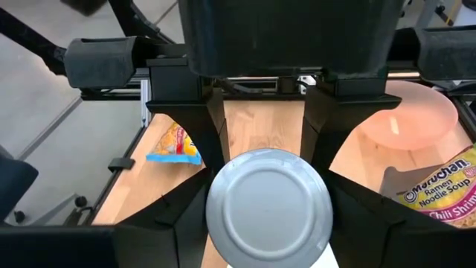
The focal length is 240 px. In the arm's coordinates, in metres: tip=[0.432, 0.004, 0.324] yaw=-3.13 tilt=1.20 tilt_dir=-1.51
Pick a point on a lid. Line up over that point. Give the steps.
Lid: pixel (268, 207)
Where the gripper would land: (262, 176)
Gap right in the picture ≈ 0.002 m
Gap up in the picture ≈ -0.023 m
Picture right, in the arm's axes = (cos(yaw), sin(yaw)) = (cos(-3.13), sin(-3.13)) = (-1.000, -0.012)
Picture up, in the arm's axes = (-sin(yaw), cos(yaw)) = (0.012, -1.000)
Move = gap right · picture right + gap up · picture up = 0.002 · (-1.000, -0.012) + (-0.023) · (0.012, -1.000) = (-0.002, 0.023) m
Goal = tip + move = (0.432, 0.004) + (-0.002, 0.023) = (0.430, 0.027) m
Length of the move = √((-0.002)² + 0.023²) = 0.023 m
Lined up to begin with (within 0.02 m)? 0.023 ≥ 0.02, so no
